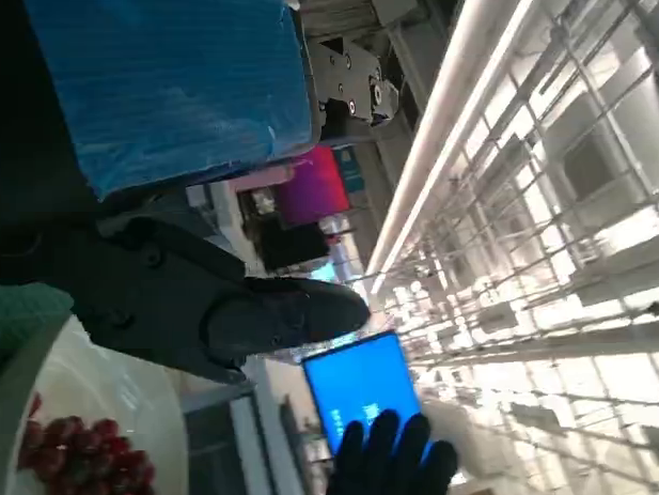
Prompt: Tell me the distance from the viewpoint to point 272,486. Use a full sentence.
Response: From the viewpoint of this photo, point 272,486 is 1.28 meters away.

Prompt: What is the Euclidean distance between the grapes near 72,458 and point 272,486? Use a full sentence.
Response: In the real scene, the grapes near 72,458 and point 272,486 are separated by 1.17 meters, point to point.

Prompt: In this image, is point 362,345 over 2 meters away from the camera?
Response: nope

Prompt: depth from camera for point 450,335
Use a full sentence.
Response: The range from the camera to point 450,335 is 5.62 meters.

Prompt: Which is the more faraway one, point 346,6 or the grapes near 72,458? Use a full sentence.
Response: Between point 346,6 and the grapes near 72,458, the greater distance from the camera belongs to point 346,6.

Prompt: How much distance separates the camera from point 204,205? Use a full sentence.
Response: From where the picture was taken, point 204,205 is about 1.59 meters away.

